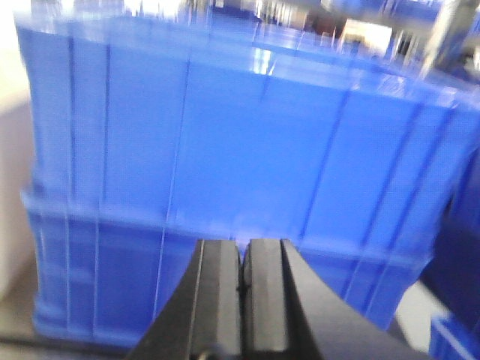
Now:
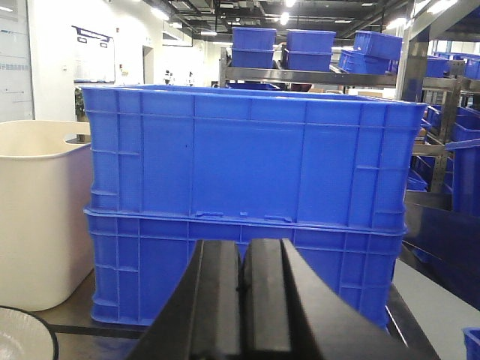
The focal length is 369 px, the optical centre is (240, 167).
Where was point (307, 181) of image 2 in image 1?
[325, 191]
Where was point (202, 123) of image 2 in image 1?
[196, 99]
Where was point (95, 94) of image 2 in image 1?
[38, 40]
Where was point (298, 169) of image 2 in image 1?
[317, 175]
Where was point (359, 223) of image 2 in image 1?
[378, 246]
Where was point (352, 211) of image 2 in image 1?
[373, 231]
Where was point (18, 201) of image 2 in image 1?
out of view
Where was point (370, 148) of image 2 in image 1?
[414, 159]
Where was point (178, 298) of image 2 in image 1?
on the gripper
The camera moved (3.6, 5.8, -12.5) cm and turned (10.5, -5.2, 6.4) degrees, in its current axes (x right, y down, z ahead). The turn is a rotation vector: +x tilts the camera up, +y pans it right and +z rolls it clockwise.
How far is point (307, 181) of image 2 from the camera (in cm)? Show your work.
Same point in image 1: (325, 191)
Lens distortion: small
Without the rotation = (325, 191) rotated by (-10.5, 5.2, -6.4) degrees = (370, 250)
Parallax in y = 250 - 181 = 69 px
Pixels from centre = 250 - 167 = 83 px
Depth = (focal length * move down - pixels from centre * move ahead) / parallax = (369 * 5.8 - 83 * (-12.5)) / 69 = (2140.2 - (-1037.5)) / 69 = 3177.7 / 69 = 46.1 cm
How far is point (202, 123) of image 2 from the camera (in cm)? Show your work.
Same point in image 1: (196, 99)
Lens distortion: small
Without the rotation = (196, 99) rotated by (-10.5, 5.2, -6.4) degrees = (227, 171)
Parallax in y = 171 - 123 = 48 px
Pixels from centre = 171 - 167 = 4 px
Depth = (focal length * move down - pixels from centre * move ahead) / parallax = (369 * 5.8 - 4 * (-12.5)) / 48 = (2140.2 - (-50)) / 48 = 2190.2 / 48 = 45.6 cm
